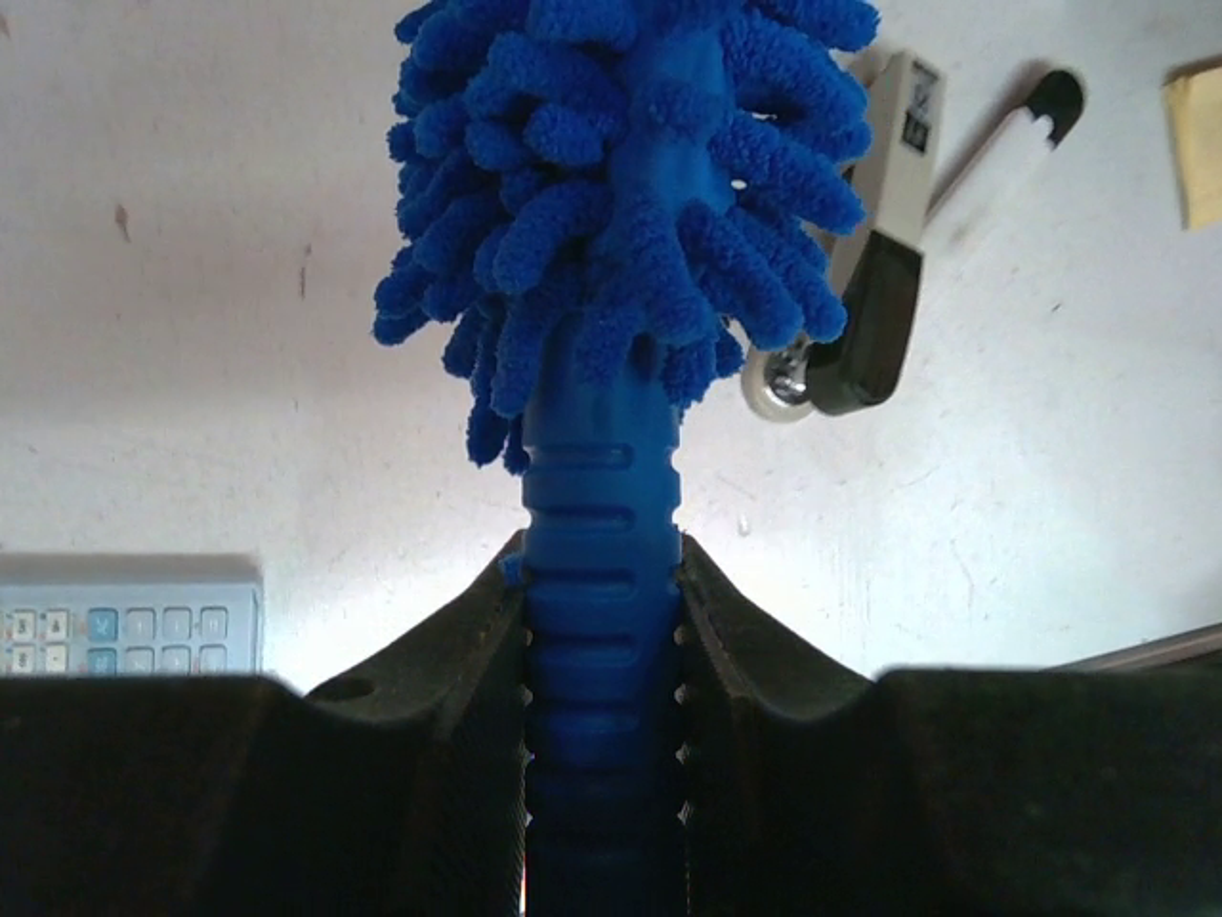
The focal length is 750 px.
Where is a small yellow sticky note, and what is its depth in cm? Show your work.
Pixel: (1194, 96)
Edges: (1193, 75), (1193, 228)
Apparent size = 228 - 75 = 153 px
Physical size ≈ 7.4 cm
Distance from the camera = focal length · physical size / apparent size = 750 · 7.4 / 153 = 36.3 cm
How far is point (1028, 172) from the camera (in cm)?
33.7
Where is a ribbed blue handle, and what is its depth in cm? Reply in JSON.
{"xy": [600, 491], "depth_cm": 10.8}
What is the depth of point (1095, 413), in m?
0.38
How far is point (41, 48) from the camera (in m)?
0.23
